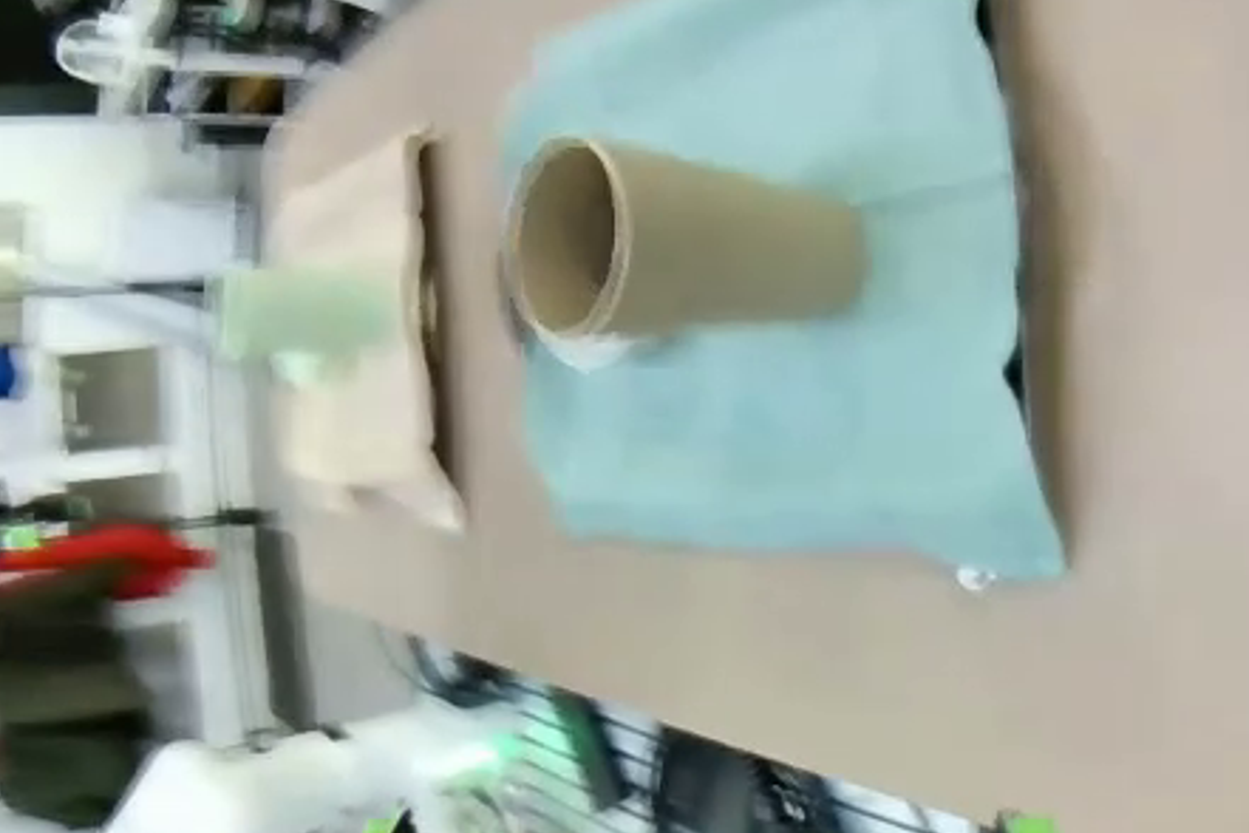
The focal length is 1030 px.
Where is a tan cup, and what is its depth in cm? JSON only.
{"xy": [632, 242], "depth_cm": 38.7}
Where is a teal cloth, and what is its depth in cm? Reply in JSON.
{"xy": [822, 63], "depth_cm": 49.0}
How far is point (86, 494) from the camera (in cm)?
383.6
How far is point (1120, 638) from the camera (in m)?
0.426
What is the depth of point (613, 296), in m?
0.399
